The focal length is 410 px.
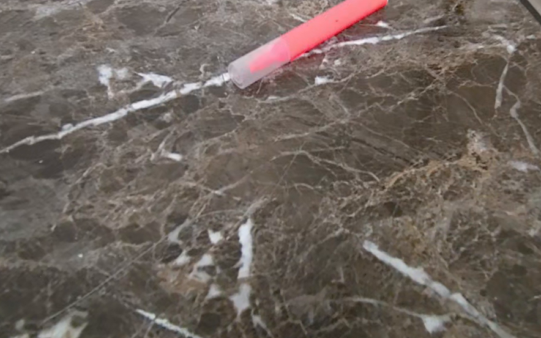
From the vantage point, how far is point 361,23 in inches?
10.88

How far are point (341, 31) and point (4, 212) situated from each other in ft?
0.676

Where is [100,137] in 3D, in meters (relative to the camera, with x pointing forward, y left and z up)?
(0.225, 0.085, 0.016)

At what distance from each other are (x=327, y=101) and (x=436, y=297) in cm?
11.5

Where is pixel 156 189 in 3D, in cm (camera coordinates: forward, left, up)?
(20.7, 5.2, -0.8)

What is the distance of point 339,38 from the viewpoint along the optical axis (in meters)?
0.266

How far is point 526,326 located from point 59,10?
0.315m

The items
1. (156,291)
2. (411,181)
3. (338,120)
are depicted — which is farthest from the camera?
(338,120)

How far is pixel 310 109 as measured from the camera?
0.233 metres

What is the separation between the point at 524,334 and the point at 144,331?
15.2 cm

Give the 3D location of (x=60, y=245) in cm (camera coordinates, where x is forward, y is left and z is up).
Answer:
(19.4, 8.7, -2.9)

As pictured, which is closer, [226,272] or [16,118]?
[226,272]

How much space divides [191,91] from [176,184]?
6.0cm

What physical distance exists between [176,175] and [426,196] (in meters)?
0.123

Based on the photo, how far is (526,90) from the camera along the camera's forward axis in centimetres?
23.7

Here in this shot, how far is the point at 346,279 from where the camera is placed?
178 millimetres

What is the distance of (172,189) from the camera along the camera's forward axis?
0.207 metres

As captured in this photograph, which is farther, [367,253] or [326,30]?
[326,30]

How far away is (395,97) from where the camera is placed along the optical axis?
0.775 ft

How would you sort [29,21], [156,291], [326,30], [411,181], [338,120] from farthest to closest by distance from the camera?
[29,21] > [326,30] > [338,120] > [411,181] > [156,291]

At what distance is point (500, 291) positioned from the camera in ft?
0.564

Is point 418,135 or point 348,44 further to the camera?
point 348,44

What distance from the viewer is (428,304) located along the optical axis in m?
0.171
